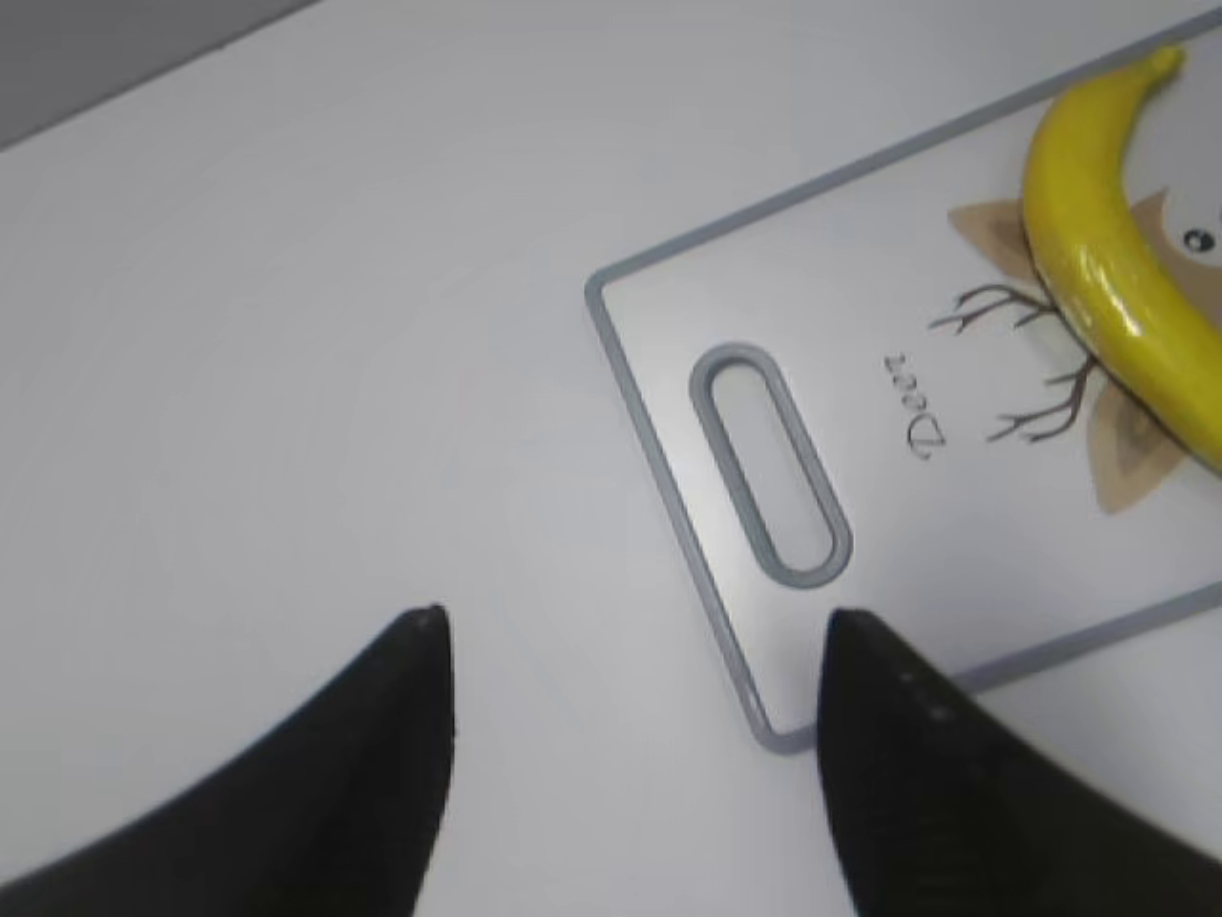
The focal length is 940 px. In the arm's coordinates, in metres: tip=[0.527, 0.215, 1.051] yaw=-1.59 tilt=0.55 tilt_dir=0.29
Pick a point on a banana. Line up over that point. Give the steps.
Banana: pixel (1110, 285)
Going straight down, the gripper lands at: (741, 607)
Offset right in the picture ~ 0.140 m
Offset up in the picture ~ 0.121 m
Picture right, in the arm's axes = (cos(yaw), sin(yaw)) = (cos(-1.59), sin(-1.59)) = (-0.019, -1.000)
Picture up, in the arm's axes = (-sin(yaw), cos(yaw)) = (1.000, -0.019)
Move = offset right * picture right + offset up * picture up = 0.140 * (-0.019, -1.000) + 0.121 * (1.000, -0.019) = (0.118, -0.142) m
New position = tip + move = (0.527, 0.215) + (0.118, -0.142) = (0.645, 0.073) m
Distance to move = sqrt(0.118**2 + (-0.142)**2) = 0.185 m
Lined up before moving (within 0.02 m)? 0.185 >= 0.02, so no
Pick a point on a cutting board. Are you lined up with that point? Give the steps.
Cutting board: pixel (875, 421)
Going straight down, the gripper lands at: (741, 607)
Offset right in the picture ~ 0.057 m
Offset up in the picture ~ 0.077 m
Picture right, in the arm's axes = (cos(yaw), sin(yaw)) = (cos(-1.59), sin(-1.59)) = (-0.019, -1.000)
Picture up, in the arm's axes = (-sin(yaw), cos(yaw)) = (1.000, -0.019)
Move = offset right * picture right + offset up * picture up = 0.057 * (-0.019, -1.000) + 0.077 * (1.000, -0.019) = (0.076, -0.058) m
New position = tip + move = (0.527, 0.215) + (0.076, -0.058) = (0.603, 0.157) m
Distance to move = sqrt(0.076**2 + (-0.058)**2) = 0.096 m
Lined up (within 0.02 m)? 0.096 >= 0.02, so no
